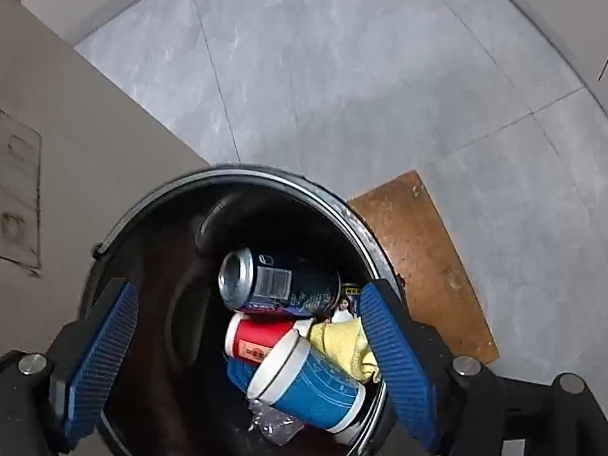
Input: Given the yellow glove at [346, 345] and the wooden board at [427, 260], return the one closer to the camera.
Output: Pretty sure it's the yellow glove.
